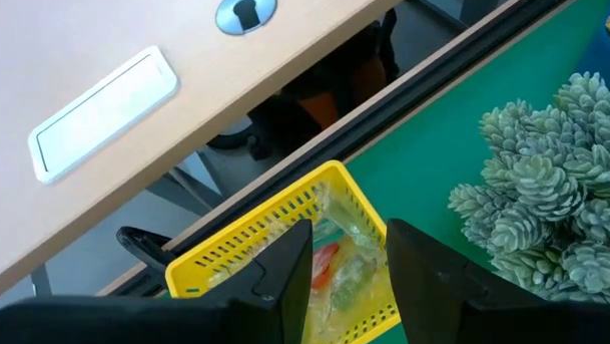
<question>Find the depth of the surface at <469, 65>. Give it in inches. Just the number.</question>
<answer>12.0</answer>
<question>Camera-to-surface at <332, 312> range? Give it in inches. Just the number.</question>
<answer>9.2</answer>
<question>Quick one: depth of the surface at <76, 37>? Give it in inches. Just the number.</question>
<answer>17.2</answer>
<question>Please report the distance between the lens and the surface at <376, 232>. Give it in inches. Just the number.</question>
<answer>8.5</answer>
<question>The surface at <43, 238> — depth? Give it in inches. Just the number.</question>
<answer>12.5</answer>
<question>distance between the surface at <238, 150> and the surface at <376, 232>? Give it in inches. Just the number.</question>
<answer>44.1</answer>
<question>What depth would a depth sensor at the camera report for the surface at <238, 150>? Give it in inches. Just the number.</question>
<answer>50.6</answer>
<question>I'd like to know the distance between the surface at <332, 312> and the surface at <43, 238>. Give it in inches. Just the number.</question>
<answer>11.5</answer>
